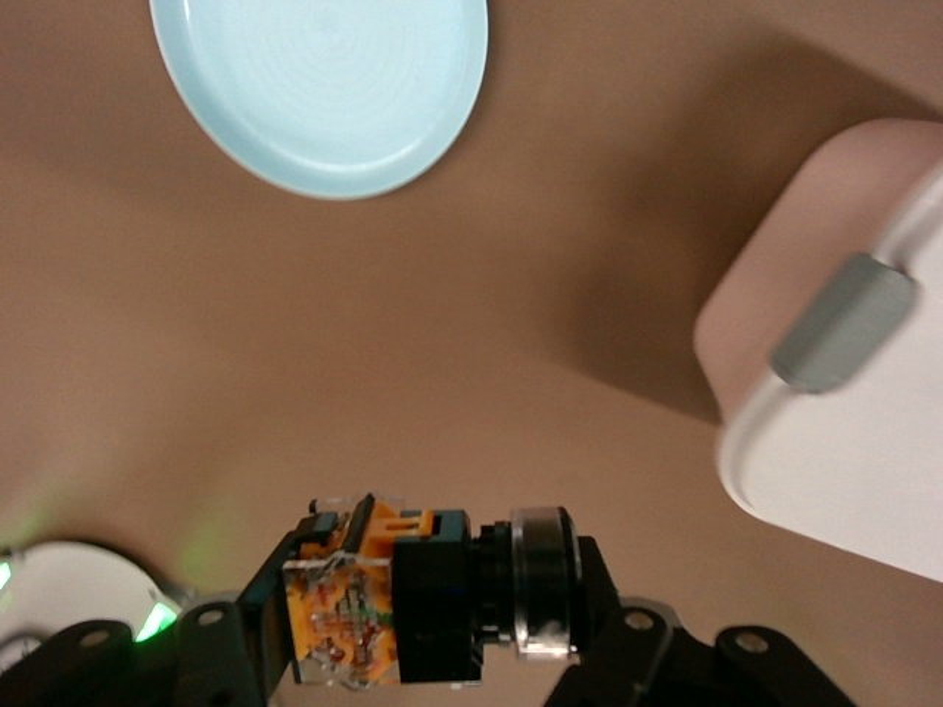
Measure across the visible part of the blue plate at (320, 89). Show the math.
Physical size ≈ 17.1 cm
Opposite edges: (183, 100), (475, 100)
Size in the image = 475 - 183 = 292 px
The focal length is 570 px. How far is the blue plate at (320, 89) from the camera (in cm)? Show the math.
Depth = focal length × physical size / size in the image = 570 × 17.1 / 292 = 33.4 cm
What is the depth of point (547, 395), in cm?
46.3
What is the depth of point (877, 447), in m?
0.295
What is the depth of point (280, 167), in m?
0.358
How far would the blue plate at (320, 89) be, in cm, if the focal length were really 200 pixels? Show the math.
Depth = focal length × physical size / size in the image = 200 × 17.1 / 292 = 11.7 cm
